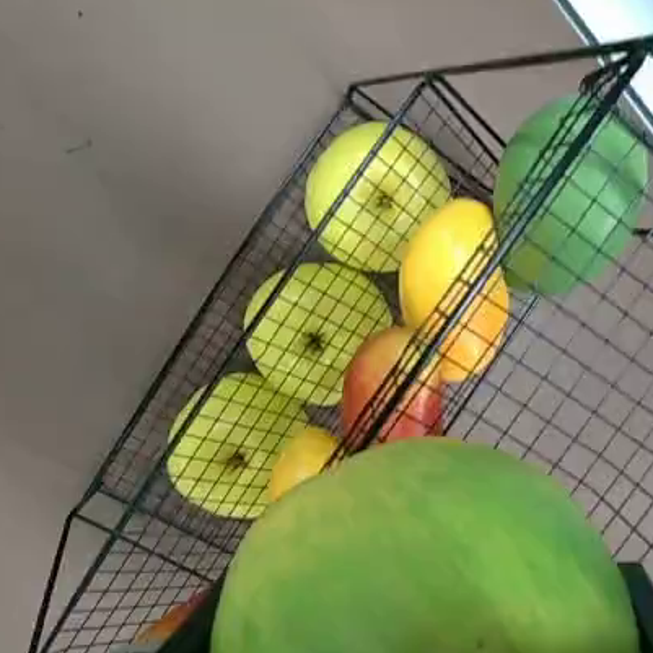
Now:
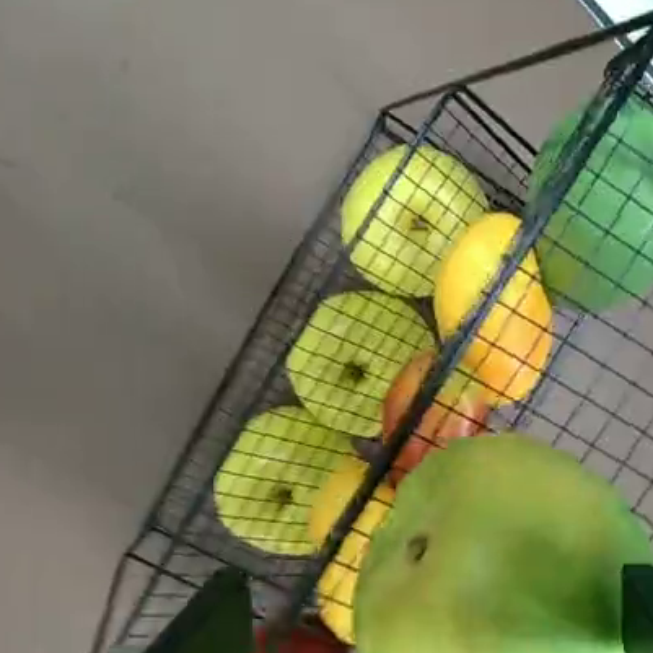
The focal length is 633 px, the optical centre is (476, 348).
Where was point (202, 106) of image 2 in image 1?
[172, 67]
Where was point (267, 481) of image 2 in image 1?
[230, 445]
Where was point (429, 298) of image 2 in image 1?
[392, 276]
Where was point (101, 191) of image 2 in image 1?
[61, 145]
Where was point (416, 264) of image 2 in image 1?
[383, 243]
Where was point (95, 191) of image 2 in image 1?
[54, 145]
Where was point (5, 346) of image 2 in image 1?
out of view
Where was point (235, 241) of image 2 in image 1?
[199, 207]
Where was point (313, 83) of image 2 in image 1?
[287, 54]
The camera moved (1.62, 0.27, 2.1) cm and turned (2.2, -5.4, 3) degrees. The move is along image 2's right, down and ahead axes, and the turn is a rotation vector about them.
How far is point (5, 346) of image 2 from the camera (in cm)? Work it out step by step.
Same point in image 1: out of view, so can't triangulate
Estimated depth ~ 50.4 cm
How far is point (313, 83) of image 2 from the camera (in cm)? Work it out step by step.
Same point in image 1: (287, 54)
Lens distortion: small
With the camera's turn undone = (287, 54) rotated by (-2.2, 5.4, -3) degrees = (339, 98)
Parallax in x = 339 - 313 = 26 px
Pixels from centre = 339 - 476 = -137 px
Depth = (focal length * move right - pixels from centre * move ahead) / parallax = (633 * 1.62 - (-137) * 2.1) / 26 = (1025.46 - (-287.7)) / 26 = 1313.16 / 26 = 50.5 cm
